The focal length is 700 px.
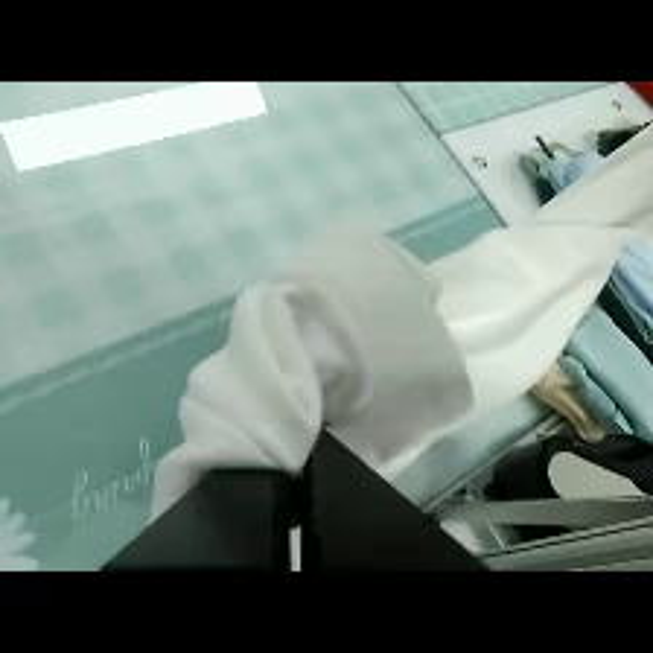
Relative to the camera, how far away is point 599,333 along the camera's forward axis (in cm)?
90.8

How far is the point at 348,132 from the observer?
96.7 cm

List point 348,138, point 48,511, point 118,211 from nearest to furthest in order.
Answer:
1. point 48,511
2. point 118,211
3. point 348,138

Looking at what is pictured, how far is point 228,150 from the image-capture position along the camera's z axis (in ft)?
2.865

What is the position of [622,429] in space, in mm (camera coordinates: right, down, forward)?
(381, 111, 838)

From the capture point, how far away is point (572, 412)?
2.835 ft

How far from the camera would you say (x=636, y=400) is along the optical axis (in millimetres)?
845

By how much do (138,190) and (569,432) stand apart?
0.596 meters

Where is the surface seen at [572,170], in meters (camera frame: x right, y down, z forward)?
(0.389, -0.242, 1.014)

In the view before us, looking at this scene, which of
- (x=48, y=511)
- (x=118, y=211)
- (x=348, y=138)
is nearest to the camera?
(x=48, y=511)

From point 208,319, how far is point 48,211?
0.668 feet

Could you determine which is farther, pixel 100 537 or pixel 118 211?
pixel 118 211

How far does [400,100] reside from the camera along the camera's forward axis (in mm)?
1038

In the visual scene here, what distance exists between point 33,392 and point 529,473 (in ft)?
1.665

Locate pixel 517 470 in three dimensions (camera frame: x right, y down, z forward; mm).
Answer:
(233, 146, 764)

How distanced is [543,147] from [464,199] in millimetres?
216

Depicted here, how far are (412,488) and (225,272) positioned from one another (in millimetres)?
316

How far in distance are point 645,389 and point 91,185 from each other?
0.702m

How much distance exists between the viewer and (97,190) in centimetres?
77.5

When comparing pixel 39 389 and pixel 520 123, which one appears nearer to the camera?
pixel 39 389

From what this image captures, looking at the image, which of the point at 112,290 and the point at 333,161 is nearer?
the point at 112,290

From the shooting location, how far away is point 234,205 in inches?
32.99

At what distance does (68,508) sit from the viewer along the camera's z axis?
616 millimetres
